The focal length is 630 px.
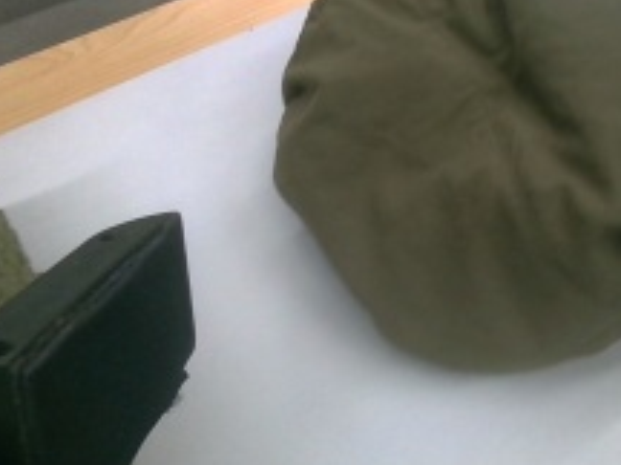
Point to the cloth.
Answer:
(510, 162)

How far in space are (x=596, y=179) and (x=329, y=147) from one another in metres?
0.12

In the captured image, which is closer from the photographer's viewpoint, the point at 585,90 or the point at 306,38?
the point at 585,90

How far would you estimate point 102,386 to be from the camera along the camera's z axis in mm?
75

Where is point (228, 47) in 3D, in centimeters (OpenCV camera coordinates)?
(-5.4, -12.7, 43.3)

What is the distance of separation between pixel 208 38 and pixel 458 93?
26.5cm

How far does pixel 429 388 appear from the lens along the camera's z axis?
27.6cm

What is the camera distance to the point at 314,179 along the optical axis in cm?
27.9

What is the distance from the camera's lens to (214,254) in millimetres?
331

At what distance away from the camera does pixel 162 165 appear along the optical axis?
372mm

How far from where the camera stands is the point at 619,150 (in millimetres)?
211

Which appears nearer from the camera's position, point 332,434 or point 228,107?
point 332,434

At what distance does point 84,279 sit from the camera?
7.8 centimetres

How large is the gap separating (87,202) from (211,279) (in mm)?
90

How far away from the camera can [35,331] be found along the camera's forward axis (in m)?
0.07

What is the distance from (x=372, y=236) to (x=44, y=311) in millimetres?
204

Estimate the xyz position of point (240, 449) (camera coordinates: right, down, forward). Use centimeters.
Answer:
(-2.8, 8.9, 27.0)

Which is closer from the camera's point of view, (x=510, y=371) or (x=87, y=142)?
(x=510, y=371)
